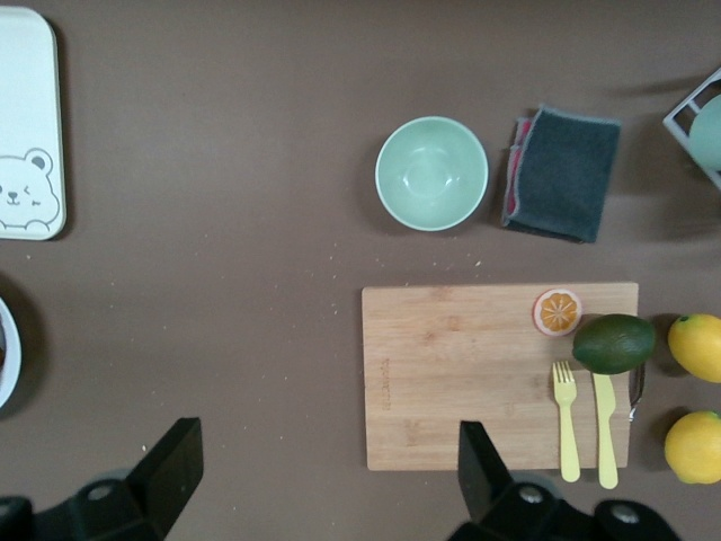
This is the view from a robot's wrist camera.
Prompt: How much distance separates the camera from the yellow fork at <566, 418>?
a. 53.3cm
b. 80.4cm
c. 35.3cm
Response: a. 53.3cm

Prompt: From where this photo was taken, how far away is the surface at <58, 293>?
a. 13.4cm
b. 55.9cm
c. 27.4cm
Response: b. 55.9cm

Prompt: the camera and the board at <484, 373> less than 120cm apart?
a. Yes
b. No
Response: a. Yes

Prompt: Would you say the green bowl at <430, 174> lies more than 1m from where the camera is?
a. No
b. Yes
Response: a. No

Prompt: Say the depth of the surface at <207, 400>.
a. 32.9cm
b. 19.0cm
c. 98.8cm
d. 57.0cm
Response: d. 57.0cm

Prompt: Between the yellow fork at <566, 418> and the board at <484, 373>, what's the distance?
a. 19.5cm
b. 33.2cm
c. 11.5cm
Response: c. 11.5cm

